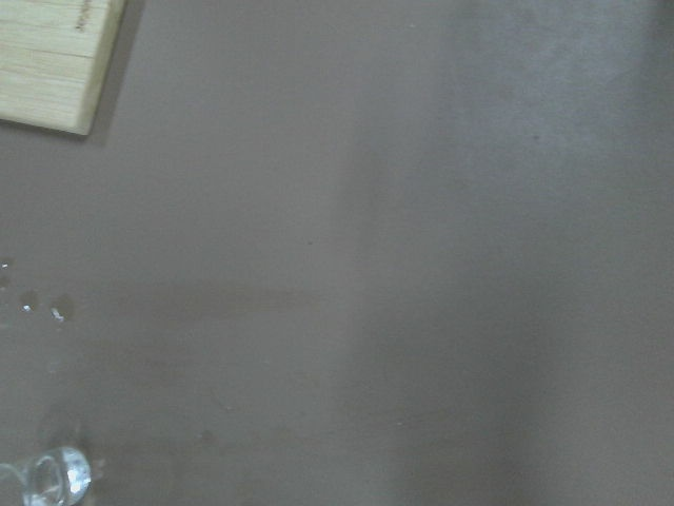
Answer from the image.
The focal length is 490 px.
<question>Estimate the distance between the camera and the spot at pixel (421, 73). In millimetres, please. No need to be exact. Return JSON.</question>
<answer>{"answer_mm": 355}</answer>
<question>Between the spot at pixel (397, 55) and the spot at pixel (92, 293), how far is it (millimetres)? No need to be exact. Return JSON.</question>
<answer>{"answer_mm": 311}</answer>
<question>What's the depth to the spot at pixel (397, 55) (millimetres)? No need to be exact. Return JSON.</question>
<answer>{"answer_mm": 361}</answer>
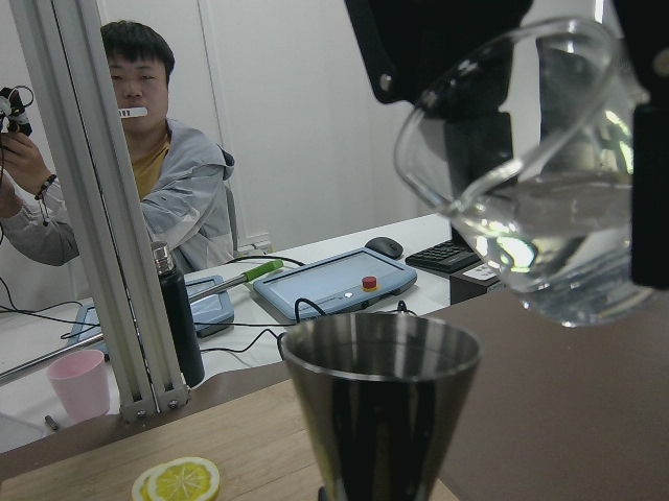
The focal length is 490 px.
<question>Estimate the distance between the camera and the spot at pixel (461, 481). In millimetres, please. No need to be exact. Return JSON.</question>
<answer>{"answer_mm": 405}</answer>
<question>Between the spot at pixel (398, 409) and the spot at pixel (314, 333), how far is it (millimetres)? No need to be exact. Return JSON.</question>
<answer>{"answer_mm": 79}</answer>
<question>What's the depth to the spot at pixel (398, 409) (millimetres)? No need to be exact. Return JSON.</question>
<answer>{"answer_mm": 129}</answer>
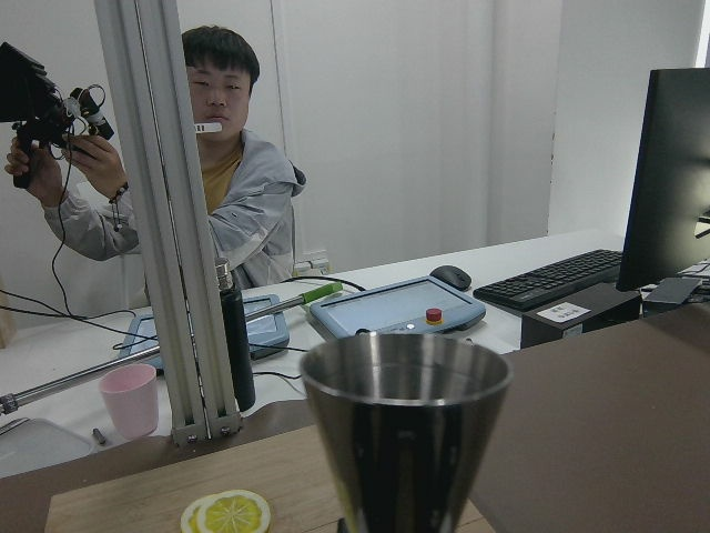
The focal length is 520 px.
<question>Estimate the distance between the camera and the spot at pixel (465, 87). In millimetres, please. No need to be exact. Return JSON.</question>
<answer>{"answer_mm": 2416}</answer>
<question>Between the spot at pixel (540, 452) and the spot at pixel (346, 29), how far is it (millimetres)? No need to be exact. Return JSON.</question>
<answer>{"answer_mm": 2285}</answer>
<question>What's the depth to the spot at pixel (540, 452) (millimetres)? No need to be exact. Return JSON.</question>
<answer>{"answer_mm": 497}</answer>
